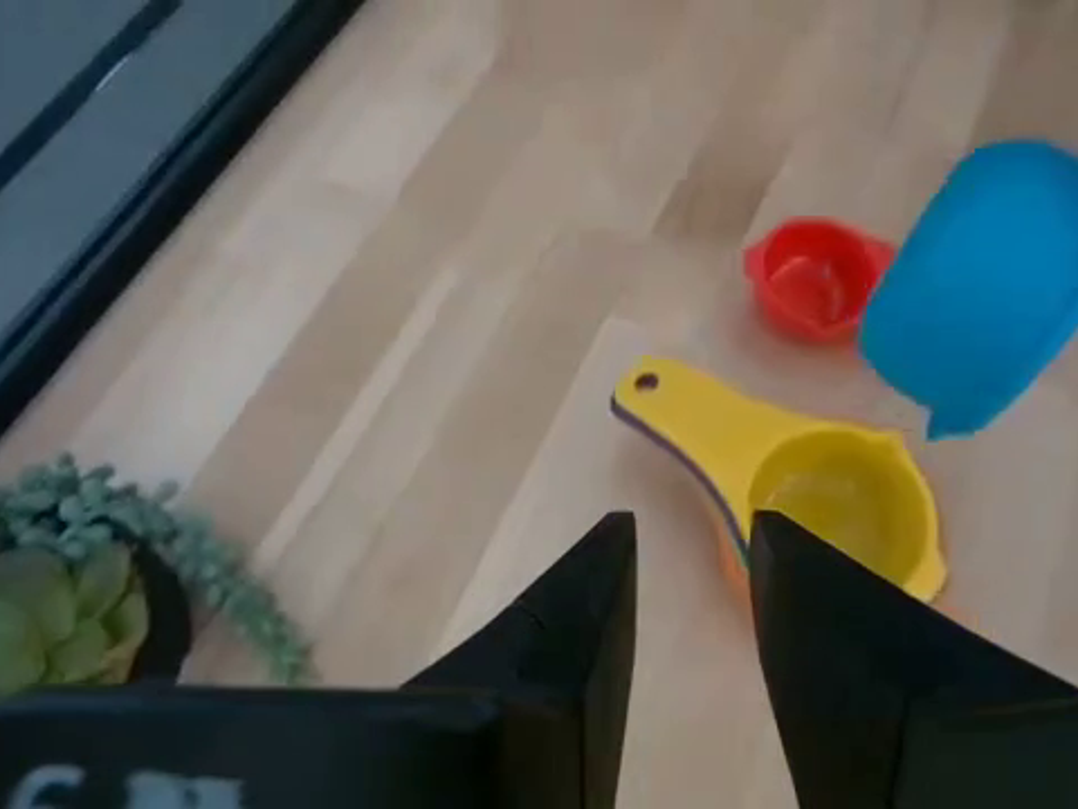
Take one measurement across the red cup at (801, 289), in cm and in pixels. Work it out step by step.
Actual size ≈ 6.2 cm
Endpoints: (781, 331), (836, 222)
Size in pixels = √((836 − 781)² + (331 − 222)²) = 122 px
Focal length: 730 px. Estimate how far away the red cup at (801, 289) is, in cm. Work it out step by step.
Depth = focal length × actual size / size in pixels = 730 × 6.2 / 122 = 37.1 cm
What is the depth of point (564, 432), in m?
0.351
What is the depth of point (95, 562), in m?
0.262
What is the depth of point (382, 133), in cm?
42.6
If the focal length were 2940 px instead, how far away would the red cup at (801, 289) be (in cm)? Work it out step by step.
Depth = focal length × actual size / size in pixels = 2940 × 6.2 / 122 = 149.4 cm
